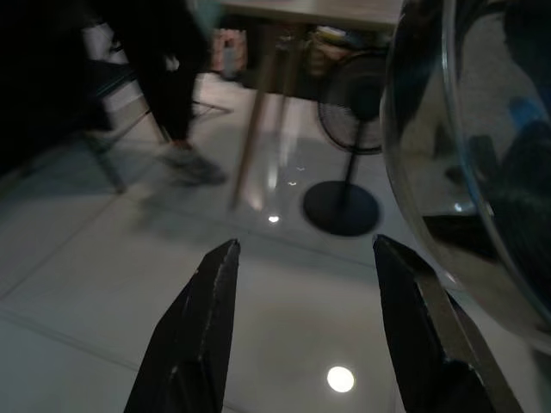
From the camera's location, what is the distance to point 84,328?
0.86 meters

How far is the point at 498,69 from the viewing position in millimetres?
146

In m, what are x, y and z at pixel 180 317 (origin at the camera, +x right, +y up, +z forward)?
(-0.020, -0.023, 0.072)

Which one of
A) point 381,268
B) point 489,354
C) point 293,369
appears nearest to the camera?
point 489,354

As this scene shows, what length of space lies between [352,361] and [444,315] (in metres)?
0.86

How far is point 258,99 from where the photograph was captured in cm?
100.6

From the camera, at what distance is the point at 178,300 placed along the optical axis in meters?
0.08

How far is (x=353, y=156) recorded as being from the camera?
1066 mm

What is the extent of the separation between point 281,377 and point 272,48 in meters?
0.83

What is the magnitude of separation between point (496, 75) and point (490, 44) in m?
0.01

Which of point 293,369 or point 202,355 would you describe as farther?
point 293,369

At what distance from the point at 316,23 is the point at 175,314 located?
91.1 cm

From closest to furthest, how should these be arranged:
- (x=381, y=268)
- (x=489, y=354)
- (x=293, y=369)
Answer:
(x=489, y=354)
(x=381, y=268)
(x=293, y=369)

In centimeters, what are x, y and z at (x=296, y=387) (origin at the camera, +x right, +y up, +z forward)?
(4.2, -42.3, 80.9)

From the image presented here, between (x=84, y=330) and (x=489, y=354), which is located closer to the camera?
(x=489, y=354)

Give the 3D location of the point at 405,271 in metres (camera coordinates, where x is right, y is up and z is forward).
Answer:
(0.031, -0.016, 0.084)

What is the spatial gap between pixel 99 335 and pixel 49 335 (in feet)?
0.40

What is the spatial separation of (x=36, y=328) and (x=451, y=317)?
3.454 feet

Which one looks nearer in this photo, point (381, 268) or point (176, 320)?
point (176, 320)

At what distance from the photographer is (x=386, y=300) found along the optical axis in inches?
3.84

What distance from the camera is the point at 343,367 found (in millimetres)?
836

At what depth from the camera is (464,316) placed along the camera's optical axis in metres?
0.07

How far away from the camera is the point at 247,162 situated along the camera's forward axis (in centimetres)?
113.8
